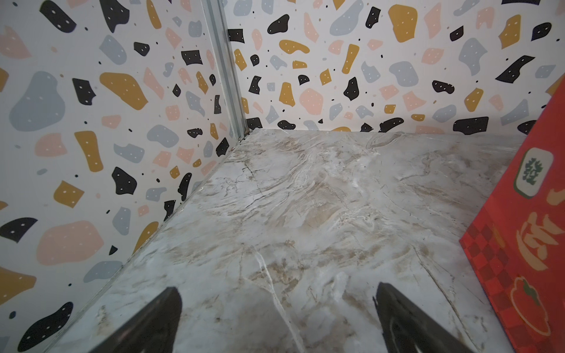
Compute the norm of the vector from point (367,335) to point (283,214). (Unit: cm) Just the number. 15.3
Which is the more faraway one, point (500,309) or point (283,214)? point (283,214)
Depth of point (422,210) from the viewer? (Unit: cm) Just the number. 25.6
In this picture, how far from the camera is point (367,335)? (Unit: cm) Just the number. 16.4
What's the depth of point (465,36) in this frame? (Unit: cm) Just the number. 33.2
